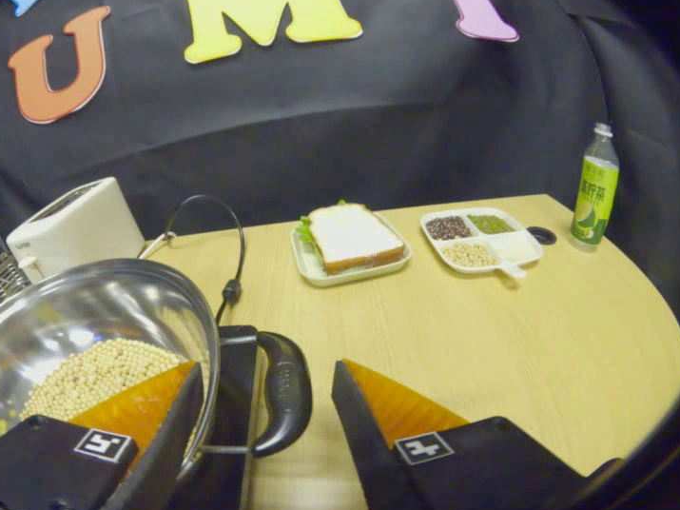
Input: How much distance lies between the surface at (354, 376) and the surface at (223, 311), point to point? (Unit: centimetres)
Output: 26.1 centimetres
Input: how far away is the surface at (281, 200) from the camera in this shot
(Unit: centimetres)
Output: 63.3 centimetres
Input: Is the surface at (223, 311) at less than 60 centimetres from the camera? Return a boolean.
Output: true
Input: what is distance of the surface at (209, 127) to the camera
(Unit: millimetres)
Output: 519 millimetres
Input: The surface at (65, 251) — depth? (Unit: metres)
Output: 0.262 metres
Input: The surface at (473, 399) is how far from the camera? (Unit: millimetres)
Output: 224 millimetres
